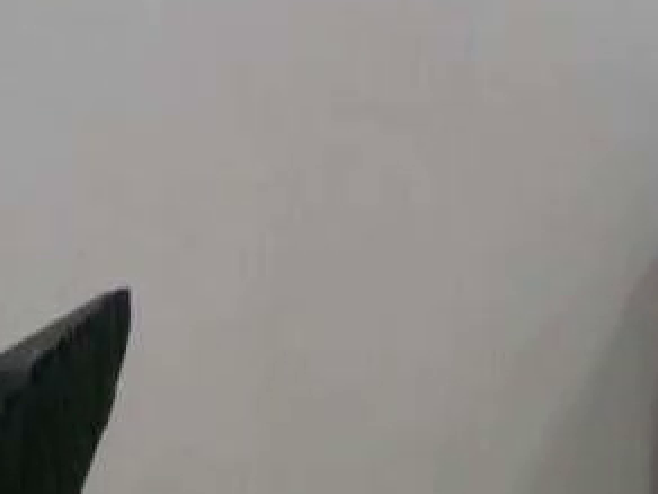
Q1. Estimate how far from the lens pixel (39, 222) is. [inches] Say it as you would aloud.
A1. Nineteen inches.

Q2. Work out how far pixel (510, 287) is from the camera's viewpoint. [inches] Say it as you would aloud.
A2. Eighteen inches.

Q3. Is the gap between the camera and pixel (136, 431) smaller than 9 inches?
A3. No.

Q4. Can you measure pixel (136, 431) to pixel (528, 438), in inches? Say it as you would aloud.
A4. Ten inches.

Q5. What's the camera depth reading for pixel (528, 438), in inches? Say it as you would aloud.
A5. Eighteen inches.

